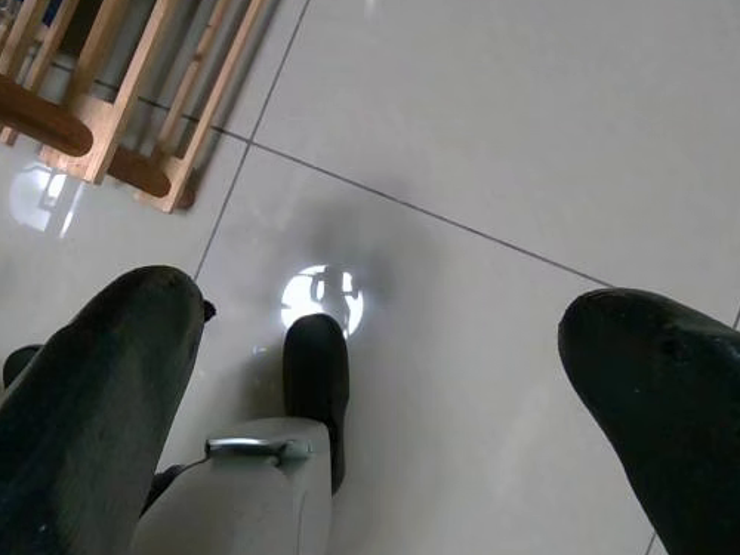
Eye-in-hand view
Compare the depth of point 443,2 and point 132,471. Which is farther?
point 443,2
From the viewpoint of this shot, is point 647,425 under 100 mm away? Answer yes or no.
Yes.
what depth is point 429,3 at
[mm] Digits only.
647
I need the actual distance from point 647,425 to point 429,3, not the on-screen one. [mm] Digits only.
650
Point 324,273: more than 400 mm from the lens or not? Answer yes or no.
Yes.
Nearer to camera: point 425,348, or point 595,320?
point 595,320
